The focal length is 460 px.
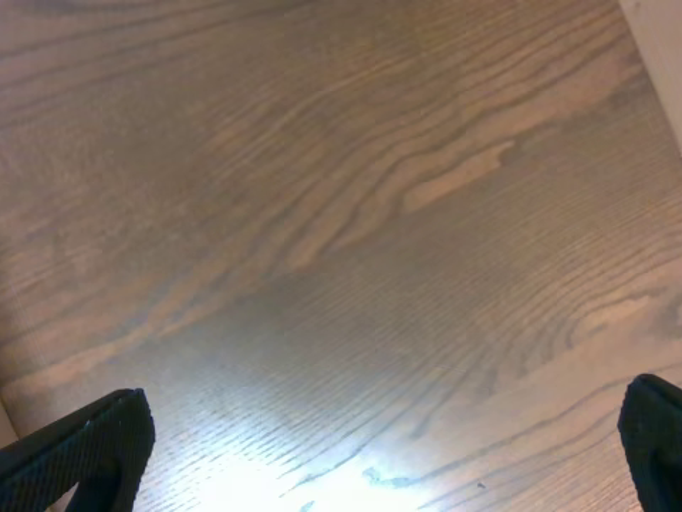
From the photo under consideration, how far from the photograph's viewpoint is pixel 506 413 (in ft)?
1.34

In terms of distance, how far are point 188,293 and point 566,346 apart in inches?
13.21

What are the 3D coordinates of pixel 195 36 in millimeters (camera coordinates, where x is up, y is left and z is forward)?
(174, 114, 370)

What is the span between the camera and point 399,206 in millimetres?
392

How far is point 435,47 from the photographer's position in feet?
1.29

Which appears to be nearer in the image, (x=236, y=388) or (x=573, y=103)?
(x=236, y=388)

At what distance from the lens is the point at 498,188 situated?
0.40m

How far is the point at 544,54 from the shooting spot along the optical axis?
1.325 feet

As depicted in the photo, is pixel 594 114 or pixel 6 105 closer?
pixel 6 105

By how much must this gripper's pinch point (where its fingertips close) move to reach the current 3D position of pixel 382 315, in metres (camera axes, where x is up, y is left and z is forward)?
(-0.016, -0.030, 0.298)

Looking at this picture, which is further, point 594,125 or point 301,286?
point 594,125

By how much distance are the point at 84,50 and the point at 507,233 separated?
1.225 ft

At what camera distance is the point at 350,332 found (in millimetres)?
390

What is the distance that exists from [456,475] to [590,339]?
0.576 feet

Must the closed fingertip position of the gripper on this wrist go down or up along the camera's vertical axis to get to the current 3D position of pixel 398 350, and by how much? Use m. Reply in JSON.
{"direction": "down", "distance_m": 0.047}

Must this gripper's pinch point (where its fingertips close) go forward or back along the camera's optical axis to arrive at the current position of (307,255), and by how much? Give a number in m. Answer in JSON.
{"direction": "forward", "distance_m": 0.289}

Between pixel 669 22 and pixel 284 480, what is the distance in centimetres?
51.5

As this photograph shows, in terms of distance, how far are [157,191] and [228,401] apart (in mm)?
177

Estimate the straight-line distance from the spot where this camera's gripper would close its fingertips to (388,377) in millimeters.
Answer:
309

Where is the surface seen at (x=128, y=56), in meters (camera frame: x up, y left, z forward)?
(0.155, 0.164, 0.365)

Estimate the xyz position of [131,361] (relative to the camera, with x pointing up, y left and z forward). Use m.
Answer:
(-0.083, 0.163, 0.371)

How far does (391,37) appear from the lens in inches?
15.26

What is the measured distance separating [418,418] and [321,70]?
0.31 m

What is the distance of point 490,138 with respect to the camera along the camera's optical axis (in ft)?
1.31

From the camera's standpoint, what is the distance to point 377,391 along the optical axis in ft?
1.29
